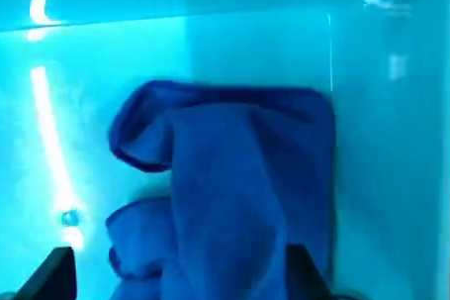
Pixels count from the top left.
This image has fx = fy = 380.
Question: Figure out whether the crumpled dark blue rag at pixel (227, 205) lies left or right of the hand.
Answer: right

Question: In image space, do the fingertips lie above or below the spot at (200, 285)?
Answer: above

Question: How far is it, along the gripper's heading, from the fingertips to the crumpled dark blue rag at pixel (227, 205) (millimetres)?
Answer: 15

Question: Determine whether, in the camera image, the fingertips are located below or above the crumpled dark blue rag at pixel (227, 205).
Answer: below

